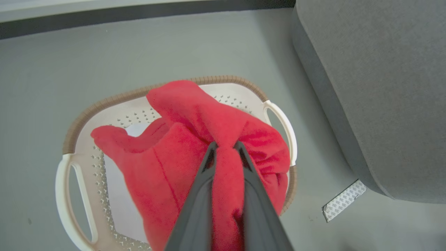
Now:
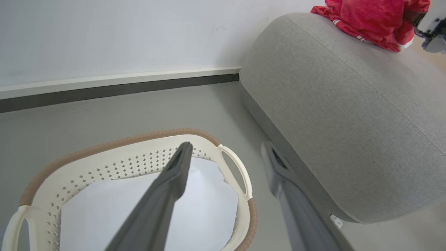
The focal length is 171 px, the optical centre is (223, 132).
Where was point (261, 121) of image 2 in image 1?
[310, 70]
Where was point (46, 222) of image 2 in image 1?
[91, 166]
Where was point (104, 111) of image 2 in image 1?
[131, 39]
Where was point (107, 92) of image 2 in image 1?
[134, 15]
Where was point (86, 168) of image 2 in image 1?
[122, 113]
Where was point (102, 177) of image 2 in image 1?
[139, 121]
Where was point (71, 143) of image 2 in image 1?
[101, 76]
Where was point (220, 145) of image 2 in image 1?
[267, 102]
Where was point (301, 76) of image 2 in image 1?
[391, 19]
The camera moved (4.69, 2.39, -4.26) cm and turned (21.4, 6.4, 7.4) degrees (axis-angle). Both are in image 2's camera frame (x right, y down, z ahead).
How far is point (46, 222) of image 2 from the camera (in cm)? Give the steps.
Same point in image 1: (91, 166)
Lens distortion: too large to triangulate
Depth ≈ 21.2 cm
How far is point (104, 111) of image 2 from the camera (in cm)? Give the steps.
Same point in image 1: (131, 39)
Lens distortion: small
Without the rotation = (131, 39) rotated by (-21.4, -6.4, -7.4) degrees = (110, 120)
Shift in y = 120 - 111 = 9 px, too small to triangulate
Depth ≈ 46.9 cm
